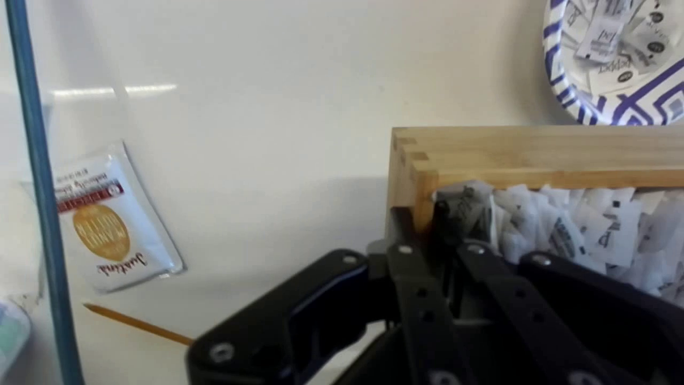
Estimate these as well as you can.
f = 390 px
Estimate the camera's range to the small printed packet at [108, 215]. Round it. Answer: The scene depth at the small printed packet at [108, 215] is 29cm.
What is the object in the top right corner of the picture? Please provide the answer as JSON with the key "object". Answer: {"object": "patterned bowl holding small paper packets"}
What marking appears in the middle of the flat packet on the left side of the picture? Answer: A golden-orange oval with lettering
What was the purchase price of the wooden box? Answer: The purchase price of the wooden box cannot be determined from the photo.
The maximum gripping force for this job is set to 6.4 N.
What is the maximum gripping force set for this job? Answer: 6.4 N
